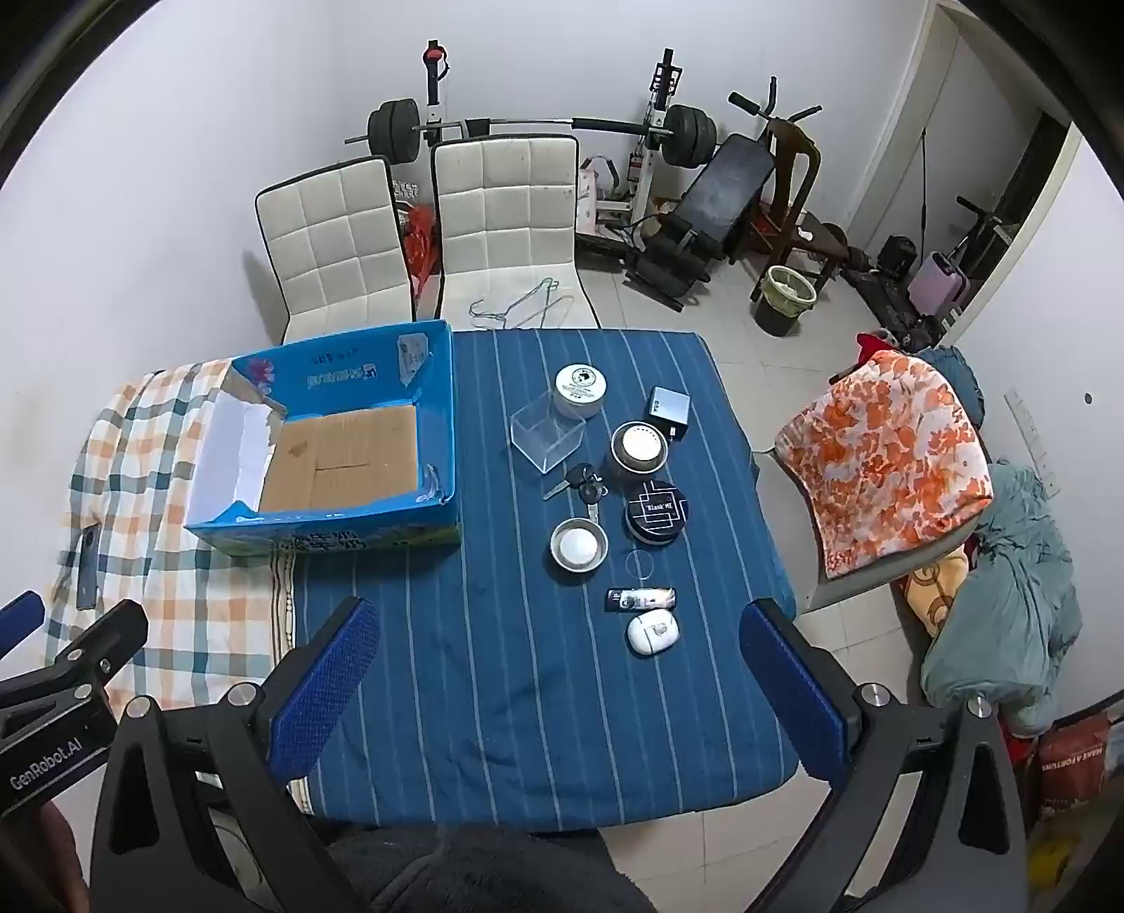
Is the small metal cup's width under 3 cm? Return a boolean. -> False
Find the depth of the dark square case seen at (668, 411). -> 54.9 cm.
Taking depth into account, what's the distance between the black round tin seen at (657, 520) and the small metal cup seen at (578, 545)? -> 9.5 cm.
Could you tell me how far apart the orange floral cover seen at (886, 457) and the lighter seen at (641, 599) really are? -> 57.1 cm.
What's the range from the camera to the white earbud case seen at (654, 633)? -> 42.4 cm.
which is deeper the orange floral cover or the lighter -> The orange floral cover.
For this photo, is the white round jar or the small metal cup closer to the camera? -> The small metal cup.
